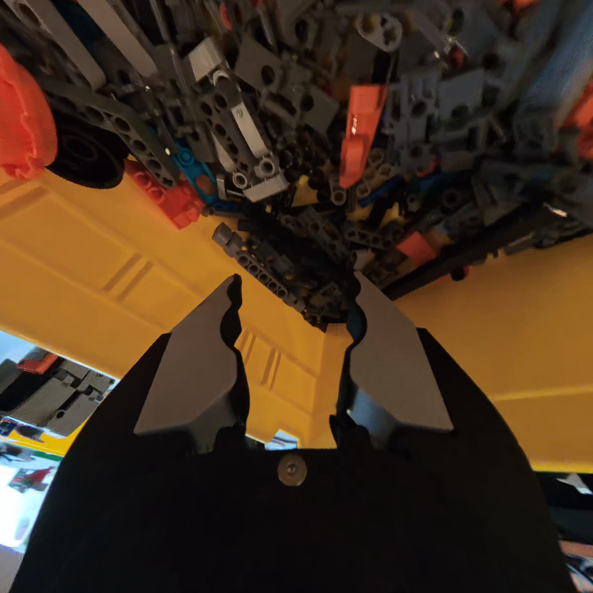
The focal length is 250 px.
distance camera point 52,117 Somewhere near 8.2 centimetres.
Tell me if point 98,281 is nearer to the camera than 5 centimetres. No.
What's the camera depth reading for point 136,87? I'd say 9.2 centimetres.
I'm checking: point 43,461 further than 89 centimetres from the camera? Yes.
What distance separates point 146,260 from the camera? About 12.3 centimetres from the camera.
